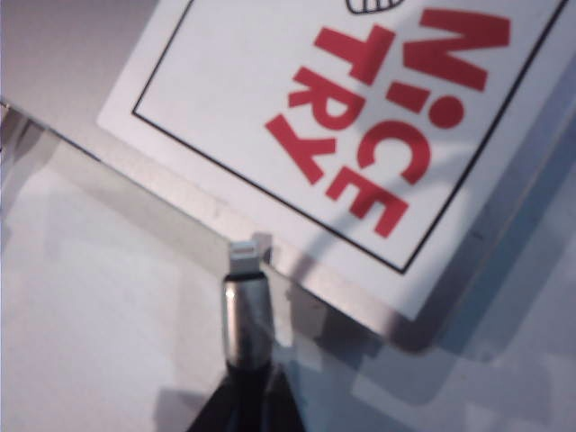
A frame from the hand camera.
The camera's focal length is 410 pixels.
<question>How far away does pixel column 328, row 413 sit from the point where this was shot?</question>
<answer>~0.103 meters</answer>
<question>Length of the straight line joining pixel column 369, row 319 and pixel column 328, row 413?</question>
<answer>~0.035 meters</answer>
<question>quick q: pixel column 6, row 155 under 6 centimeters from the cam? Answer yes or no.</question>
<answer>no</answer>
